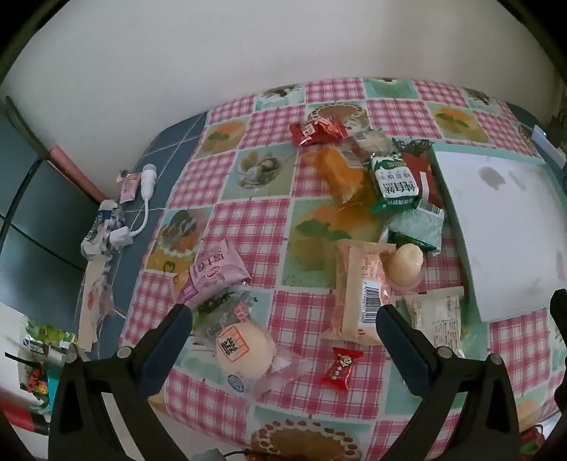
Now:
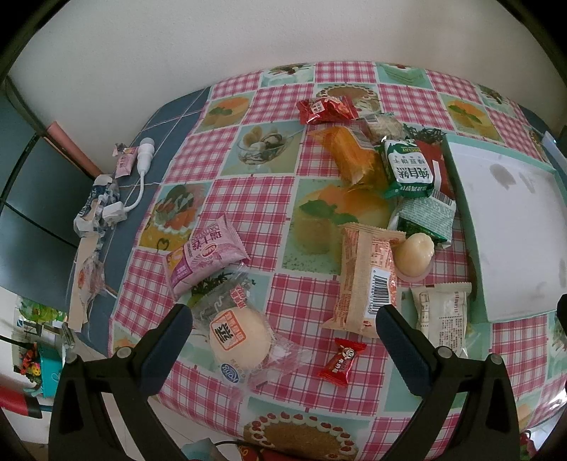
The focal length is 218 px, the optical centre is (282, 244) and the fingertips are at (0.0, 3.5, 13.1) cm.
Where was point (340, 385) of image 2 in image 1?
[340, 392]
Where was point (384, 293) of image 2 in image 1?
[376, 303]
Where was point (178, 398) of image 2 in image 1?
[188, 410]
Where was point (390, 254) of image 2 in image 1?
[380, 266]
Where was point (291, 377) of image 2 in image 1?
[294, 385]
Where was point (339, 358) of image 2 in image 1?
[337, 366]
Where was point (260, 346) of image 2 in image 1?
[263, 357]
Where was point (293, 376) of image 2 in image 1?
[296, 384]
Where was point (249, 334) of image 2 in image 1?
[252, 346]
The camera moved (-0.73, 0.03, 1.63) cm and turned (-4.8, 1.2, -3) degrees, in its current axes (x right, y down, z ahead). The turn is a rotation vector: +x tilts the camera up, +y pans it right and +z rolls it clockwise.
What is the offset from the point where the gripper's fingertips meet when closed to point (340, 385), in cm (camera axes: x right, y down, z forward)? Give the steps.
Same point in image 1: (340, 392)
Lens distortion: too large to triangulate
Depth ≈ 14.7 cm
Right of the camera ≈ 4.7 cm
Down from the camera ≈ 11.6 cm
From the fingertips = (right, down, depth) - fingertips = (4.7, 11.6, 14.7) - (0.0, 3.5, 13.1) = (4.7, 8.1, 1.6) cm
Between the fingers? no
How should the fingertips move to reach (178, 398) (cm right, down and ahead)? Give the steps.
Same point in image 1: (188, 410)
Lens distortion: too large to triangulate
Depth ≈ 17.9 cm
Right of the camera ≈ -11.8 cm
Down from the camera ≈ 17.4 cm
From the fingertips = (right, down, depth) - fingertips = (-11.8, 17.4, 17.9) - (0.0, 3.5, 13.1) = (-11.8, 13.9, 4.8) cm
Between the fingers? no
